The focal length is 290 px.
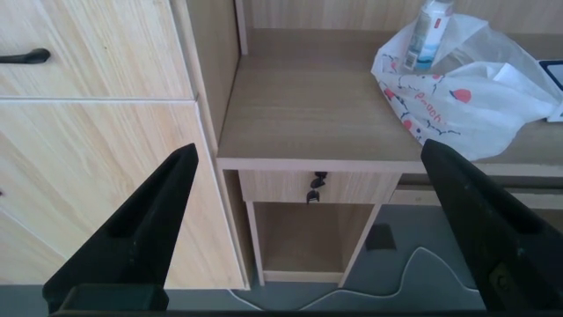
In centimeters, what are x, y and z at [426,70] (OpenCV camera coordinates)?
(27.9, -18.4, 54.7)

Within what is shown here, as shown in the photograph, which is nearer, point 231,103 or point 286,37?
point 231,103

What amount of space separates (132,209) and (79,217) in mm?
634

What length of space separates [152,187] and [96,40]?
310 mm

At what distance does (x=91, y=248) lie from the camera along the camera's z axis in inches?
3.04

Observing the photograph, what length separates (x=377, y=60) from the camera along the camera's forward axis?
1.824 ft

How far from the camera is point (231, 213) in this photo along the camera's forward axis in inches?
23.61

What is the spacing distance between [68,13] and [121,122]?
0.479 ft

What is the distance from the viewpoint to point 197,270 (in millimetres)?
803

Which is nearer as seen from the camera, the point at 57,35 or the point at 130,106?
the point at 57,35

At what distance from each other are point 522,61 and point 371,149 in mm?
314

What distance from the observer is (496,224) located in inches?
3.16

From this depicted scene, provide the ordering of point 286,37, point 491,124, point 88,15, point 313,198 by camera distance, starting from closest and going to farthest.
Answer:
1. point 88,15
2. point 491,124
3. point 313,198
4. point 286,37

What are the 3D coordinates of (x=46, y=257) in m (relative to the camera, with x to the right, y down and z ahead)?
(-0.616, 0.237, 0.760)

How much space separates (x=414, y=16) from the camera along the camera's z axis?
0.705 m

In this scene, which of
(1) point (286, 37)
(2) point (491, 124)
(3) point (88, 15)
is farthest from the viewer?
(1) point (286, 37)

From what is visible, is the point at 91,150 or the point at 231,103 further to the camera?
the point at 231,103

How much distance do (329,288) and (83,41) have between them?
96.3cm

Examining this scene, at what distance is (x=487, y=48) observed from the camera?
527 mm

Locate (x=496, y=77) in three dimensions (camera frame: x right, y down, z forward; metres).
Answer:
(0.333, -0.138, 0.439)

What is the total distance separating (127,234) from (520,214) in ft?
0.378

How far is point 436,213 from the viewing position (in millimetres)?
1175

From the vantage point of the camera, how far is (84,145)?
0.441m
